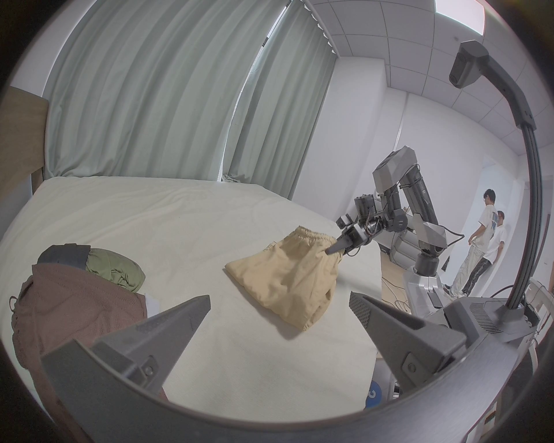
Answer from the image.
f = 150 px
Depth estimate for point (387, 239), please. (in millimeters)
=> 2259 millimeters
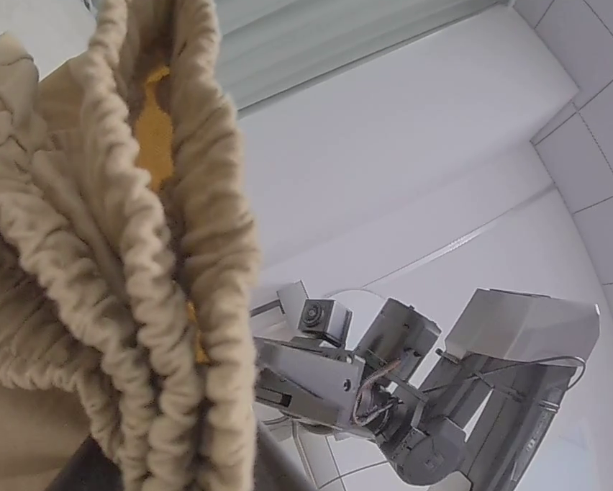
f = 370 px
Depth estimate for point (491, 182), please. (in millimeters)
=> 2903 millimeters
